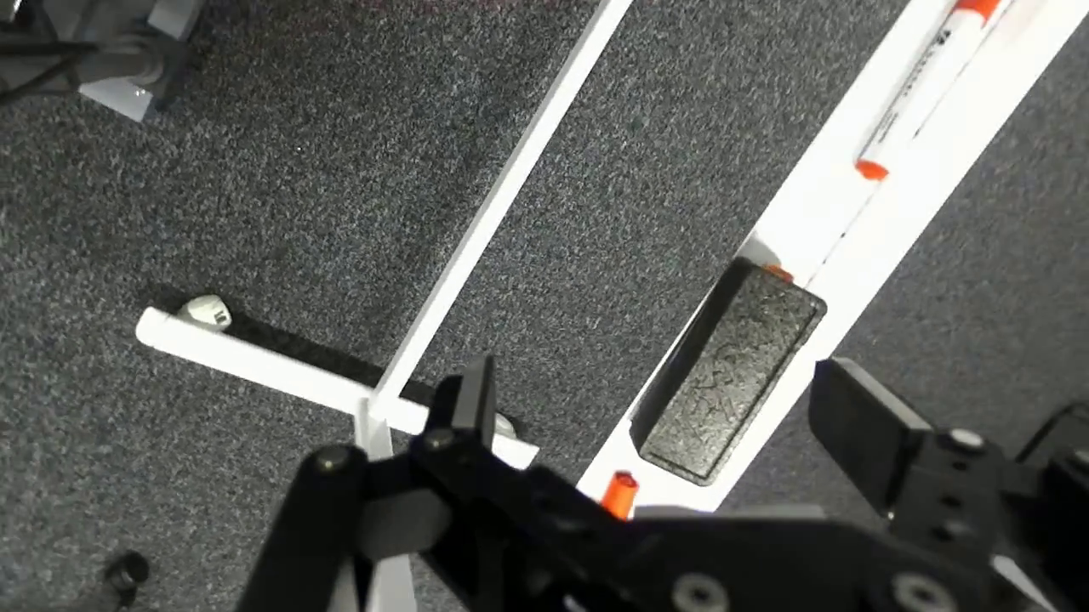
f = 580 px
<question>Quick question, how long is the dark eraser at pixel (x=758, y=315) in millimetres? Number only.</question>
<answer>124</answer>
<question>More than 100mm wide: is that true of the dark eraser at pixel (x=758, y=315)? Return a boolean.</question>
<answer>False</answer>
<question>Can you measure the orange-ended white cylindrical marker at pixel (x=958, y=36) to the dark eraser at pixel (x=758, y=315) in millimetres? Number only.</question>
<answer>186</answer>
